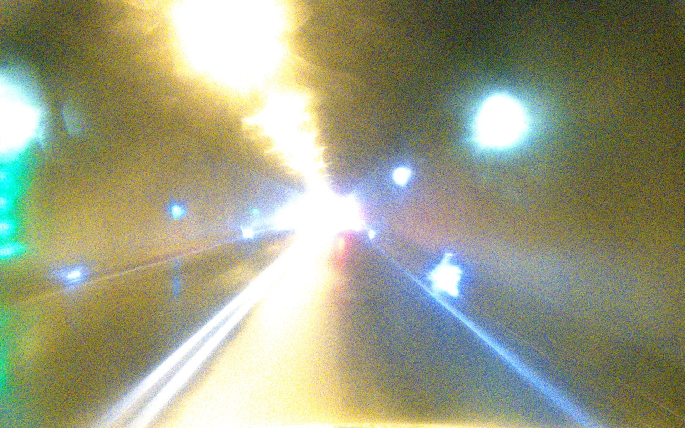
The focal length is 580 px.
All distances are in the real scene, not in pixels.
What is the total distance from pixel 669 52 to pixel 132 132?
15863 millimetres

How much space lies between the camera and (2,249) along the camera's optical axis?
11854mm

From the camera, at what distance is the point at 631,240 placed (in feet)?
23.4

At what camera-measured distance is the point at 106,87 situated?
15.2m

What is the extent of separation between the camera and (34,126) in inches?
477

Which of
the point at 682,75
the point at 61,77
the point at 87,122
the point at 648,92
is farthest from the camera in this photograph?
the point at 87,122

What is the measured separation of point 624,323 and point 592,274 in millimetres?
1140

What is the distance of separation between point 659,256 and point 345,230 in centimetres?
3106

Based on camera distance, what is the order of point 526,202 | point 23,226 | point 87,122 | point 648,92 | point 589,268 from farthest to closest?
point 87,122, point 23,226, point 526,202, point 589,268, point 648,92

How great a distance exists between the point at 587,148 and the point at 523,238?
2.66 metres

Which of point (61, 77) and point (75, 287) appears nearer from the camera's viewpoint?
point (75, 287)

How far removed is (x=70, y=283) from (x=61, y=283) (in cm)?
23

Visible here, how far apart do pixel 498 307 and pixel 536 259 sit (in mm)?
2125

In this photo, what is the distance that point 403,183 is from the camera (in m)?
30.1

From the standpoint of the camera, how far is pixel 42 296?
9.89 m

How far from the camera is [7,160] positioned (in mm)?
11644

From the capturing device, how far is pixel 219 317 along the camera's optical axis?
8.08 meters

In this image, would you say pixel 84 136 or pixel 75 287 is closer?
pixel 75 287

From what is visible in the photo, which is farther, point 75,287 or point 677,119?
point 75,287

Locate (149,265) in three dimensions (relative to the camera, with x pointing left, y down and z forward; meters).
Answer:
(5.49, 1.44, 15.96)

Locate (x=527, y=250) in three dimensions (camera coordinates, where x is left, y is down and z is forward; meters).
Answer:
(-3.30, 0.70, 10.61)

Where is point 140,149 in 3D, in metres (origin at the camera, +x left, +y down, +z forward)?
(7.01, -1.95, 19.44)

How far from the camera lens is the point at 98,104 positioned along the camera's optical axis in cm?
1539
